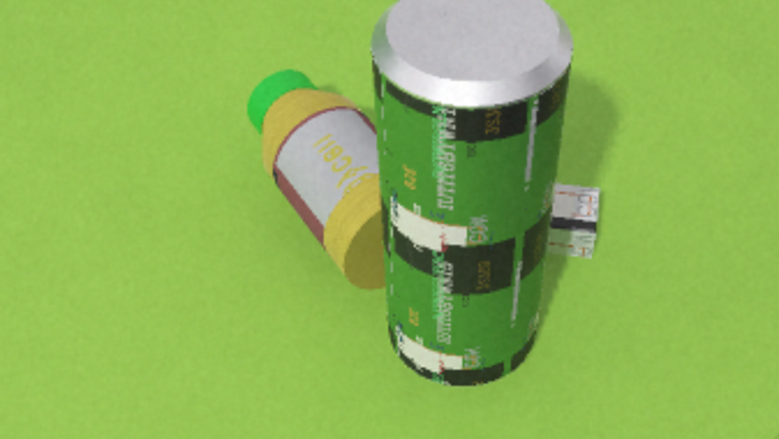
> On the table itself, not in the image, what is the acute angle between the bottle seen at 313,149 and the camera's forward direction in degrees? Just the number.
29
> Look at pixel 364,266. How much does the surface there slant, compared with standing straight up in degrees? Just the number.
0
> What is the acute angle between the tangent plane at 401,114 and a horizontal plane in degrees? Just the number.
90
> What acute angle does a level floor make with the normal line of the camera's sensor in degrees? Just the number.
47
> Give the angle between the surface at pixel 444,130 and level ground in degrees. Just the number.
90
